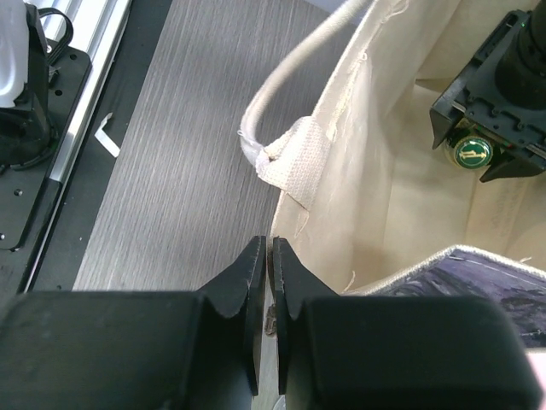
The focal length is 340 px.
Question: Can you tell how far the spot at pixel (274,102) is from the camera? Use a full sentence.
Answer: Relative to the camera, the spot at pixel (274,102) sits at a depth of 39.5 cm.

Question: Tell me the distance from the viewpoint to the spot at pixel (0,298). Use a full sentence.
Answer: The distance from the camera to the spot at pixel (0,298) is 28.3 cm.

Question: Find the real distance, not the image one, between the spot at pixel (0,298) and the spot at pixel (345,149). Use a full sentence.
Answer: Measured point to point, the spot at pixel (0,298) and the spot at pixel (345,149) are 31.1 cm apart.

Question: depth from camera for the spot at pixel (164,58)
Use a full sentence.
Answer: The spot at pixel (164,58) sits 36.1 cm from the camera.

